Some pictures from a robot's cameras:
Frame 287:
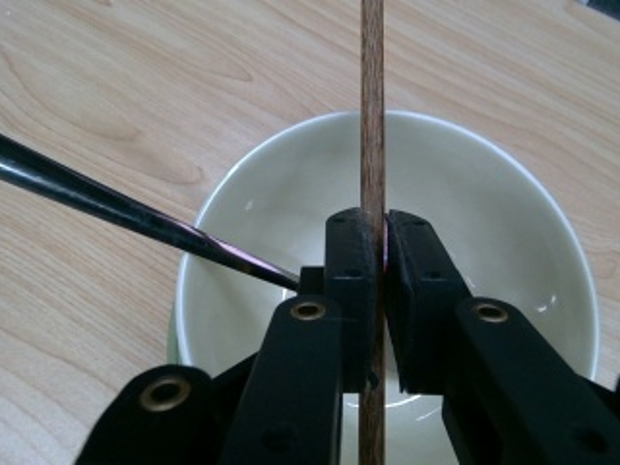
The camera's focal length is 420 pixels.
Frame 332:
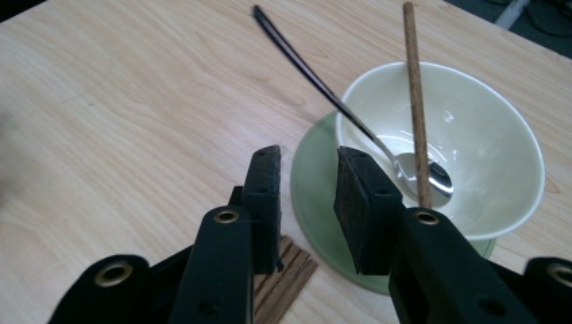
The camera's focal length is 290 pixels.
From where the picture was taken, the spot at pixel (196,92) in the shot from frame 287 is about 23.2 centimeters away.
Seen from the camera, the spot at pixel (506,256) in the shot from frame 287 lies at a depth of 15.1 centimeters.
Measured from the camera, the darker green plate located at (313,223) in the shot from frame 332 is 21.1 centimeters away.
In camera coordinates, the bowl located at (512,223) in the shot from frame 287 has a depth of 14.4 centimeters.
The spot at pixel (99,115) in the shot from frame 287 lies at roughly 22.5 centimeters from the camera.
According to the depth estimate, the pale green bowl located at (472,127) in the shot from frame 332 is 20.8 centimeters from the camera.
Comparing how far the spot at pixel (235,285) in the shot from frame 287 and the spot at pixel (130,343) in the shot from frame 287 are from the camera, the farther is the spot at pixel (130,343) in the shot from frame 287.
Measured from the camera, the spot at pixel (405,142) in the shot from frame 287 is 14.9 centimeters away.
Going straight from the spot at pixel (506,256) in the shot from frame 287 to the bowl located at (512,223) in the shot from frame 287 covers 1.4 centimeters.
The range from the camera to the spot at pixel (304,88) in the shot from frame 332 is 27.7 centimeters.
